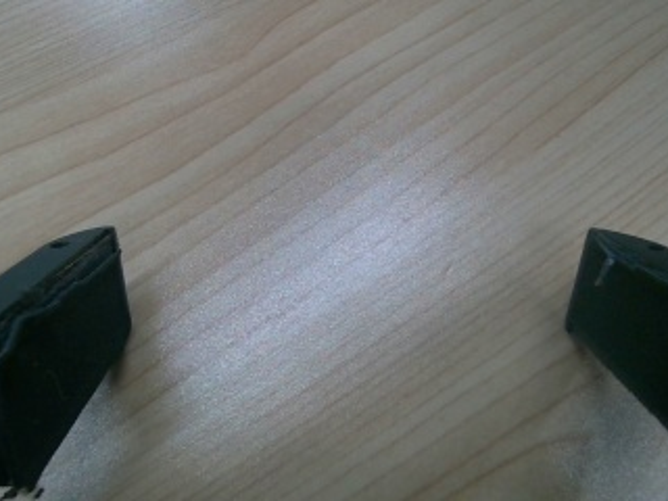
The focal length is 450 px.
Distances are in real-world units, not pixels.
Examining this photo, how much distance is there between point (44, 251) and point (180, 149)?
0.049m

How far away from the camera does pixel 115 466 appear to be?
0.084 metres

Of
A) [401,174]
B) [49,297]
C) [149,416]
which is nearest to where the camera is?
[49,297]

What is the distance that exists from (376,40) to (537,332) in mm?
89

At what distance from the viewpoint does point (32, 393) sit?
59 mm

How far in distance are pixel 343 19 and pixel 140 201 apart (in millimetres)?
79

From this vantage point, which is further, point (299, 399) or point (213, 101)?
point (213, 101)

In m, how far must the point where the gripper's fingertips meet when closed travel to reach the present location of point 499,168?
0.044

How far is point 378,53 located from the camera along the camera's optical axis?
0.128 m

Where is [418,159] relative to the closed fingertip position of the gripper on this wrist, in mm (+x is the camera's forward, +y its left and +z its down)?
(2, -15, -29)

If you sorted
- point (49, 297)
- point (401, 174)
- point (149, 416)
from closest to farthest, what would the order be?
1. point (49, 297)
2. point (149, 416)
3. point (401, 174)

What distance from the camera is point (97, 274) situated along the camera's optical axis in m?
0.073

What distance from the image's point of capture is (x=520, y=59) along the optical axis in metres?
0.129

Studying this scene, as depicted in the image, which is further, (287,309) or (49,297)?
(287,309)

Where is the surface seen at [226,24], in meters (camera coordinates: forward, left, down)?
(0.129, 0.031, -0.066)

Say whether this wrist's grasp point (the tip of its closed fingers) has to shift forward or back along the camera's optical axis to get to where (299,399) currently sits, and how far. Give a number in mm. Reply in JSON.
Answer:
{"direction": "back", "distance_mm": 22}

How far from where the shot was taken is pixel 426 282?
102mm

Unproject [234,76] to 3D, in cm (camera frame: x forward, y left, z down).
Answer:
(12.2, 2.7, -4.7)

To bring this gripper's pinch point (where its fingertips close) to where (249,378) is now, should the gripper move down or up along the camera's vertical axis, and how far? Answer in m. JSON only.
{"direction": "down", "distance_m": 0.020}

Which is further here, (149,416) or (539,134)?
(539,134)

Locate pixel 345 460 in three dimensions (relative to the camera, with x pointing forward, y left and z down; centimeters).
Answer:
(8.7, -0.2, 4.0)

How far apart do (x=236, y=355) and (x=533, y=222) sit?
75 millimetres

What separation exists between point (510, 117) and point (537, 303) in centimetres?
5.1

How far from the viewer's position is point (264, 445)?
3.42 inches

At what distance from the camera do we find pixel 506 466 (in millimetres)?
88

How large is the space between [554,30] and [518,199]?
0.061 metres

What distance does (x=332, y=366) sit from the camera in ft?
0.307
